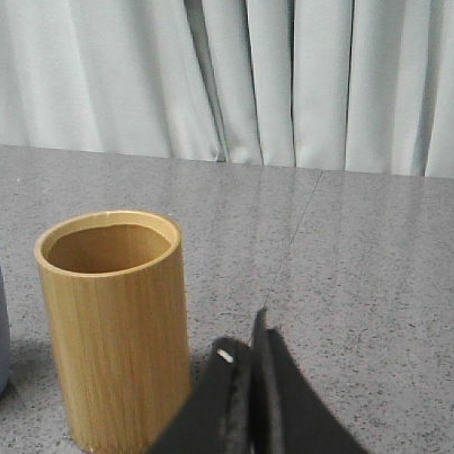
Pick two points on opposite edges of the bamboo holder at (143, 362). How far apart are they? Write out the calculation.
Real span ≈ 7.6 cm
Edges: (52, 339), (186, 330)
Span in pixels = √((186 − 52)² + (339 − 330)²) = 134 px
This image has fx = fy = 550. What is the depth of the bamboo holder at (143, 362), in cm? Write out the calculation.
Distance from the camera = focal length × real span ÷ span in pixels = 550 × 7.6 ÷ 134 = 31.2 cm
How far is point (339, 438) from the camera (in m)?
0.076
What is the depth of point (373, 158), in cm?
77.8
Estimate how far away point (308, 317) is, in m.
0.469
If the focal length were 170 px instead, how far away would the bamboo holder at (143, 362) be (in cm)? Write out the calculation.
Distance from the camera = focal length × real span ÷ span in pixels = 170 × 7.6 ÷ 134 = 9.6 cm
